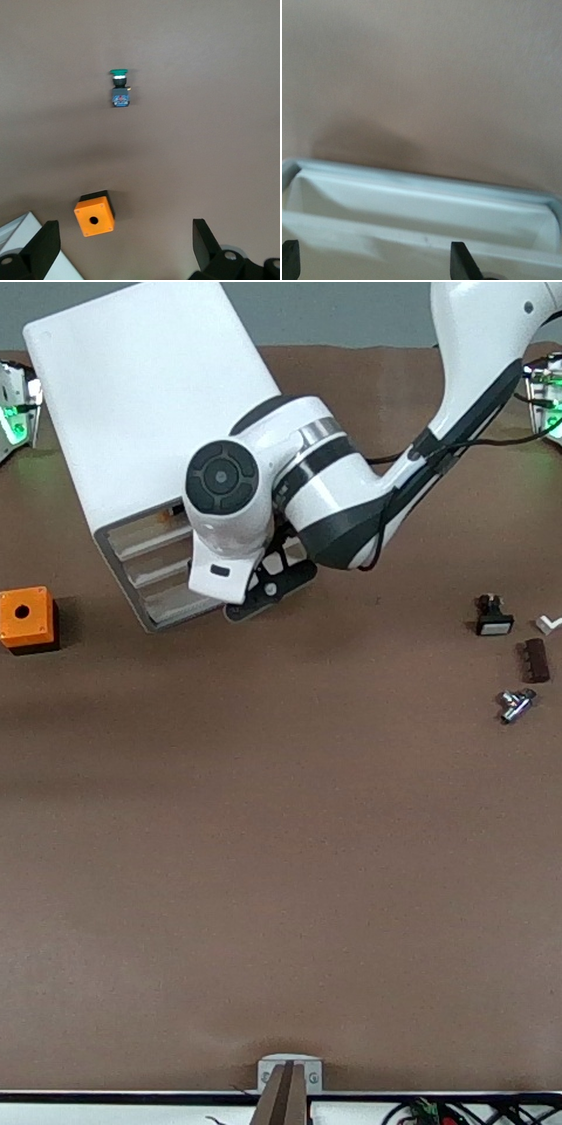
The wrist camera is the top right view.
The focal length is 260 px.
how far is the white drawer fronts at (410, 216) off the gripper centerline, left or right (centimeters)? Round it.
right 3

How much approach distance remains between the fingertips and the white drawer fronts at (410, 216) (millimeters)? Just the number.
97

